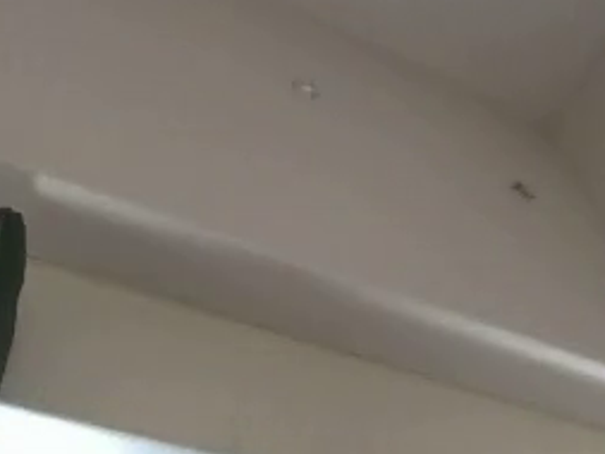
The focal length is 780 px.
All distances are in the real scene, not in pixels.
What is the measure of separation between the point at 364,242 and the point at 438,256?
0.068 feet

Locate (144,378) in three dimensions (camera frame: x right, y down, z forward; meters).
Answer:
(-0.028, 0.027, 0.134)

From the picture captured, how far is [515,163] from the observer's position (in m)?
0.243

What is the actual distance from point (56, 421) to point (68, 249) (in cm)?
3.5

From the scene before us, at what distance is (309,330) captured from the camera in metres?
0.160

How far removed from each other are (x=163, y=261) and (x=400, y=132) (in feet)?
0.315

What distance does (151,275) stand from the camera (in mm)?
149

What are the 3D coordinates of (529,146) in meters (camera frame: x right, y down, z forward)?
(0.073, -0.026, 0.259)

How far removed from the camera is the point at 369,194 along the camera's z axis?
0.187 meters

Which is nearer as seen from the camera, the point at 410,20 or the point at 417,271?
the point at 417,271

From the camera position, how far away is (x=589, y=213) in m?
0.240

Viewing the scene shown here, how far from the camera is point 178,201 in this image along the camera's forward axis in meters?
0.150

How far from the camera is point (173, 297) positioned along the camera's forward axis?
0.152 m

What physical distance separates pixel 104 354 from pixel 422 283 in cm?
7.0

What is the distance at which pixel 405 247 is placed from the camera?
177 millimetres

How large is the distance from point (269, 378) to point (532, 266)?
0.272 ft

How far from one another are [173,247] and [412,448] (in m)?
0.061

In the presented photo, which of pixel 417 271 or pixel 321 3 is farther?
pixel 321 3

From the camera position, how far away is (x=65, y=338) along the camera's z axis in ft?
0.438

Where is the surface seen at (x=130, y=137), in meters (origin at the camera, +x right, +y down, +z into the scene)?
(-0.035, -0.018, 0.158)
